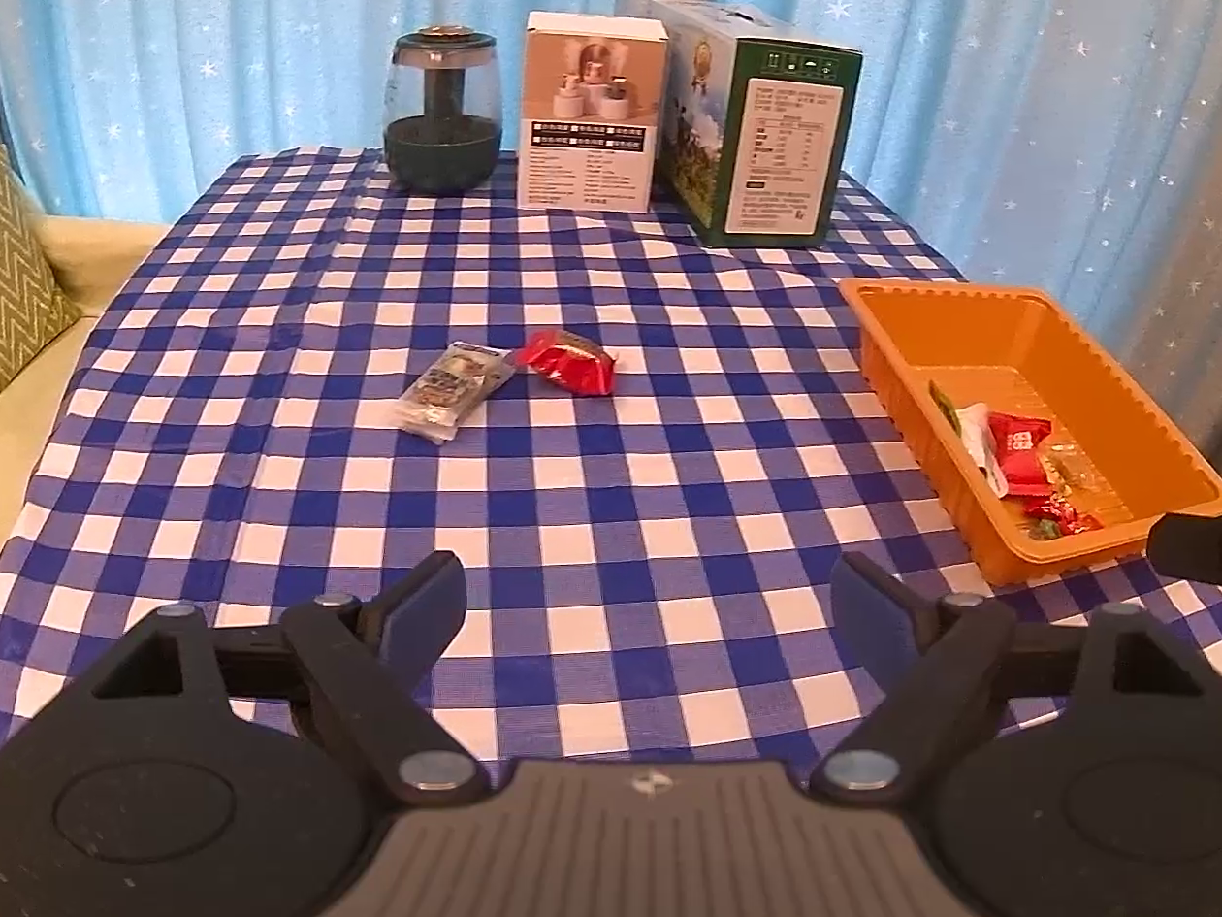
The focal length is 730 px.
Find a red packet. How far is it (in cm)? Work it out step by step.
Location: (569, 360)
Endpoints: (529, 339), (613, 385)
Span in pixels = √((613 − 529)² + (385 − 339)²) = 96 px
Real span ≈ 6.5 cm
Depth = focal length × real span / span in pixels = 730 × 6.5 / 96 = 49.4 cm
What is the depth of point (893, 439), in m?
0.480
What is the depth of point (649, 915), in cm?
4.4
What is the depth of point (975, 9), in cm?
81.6
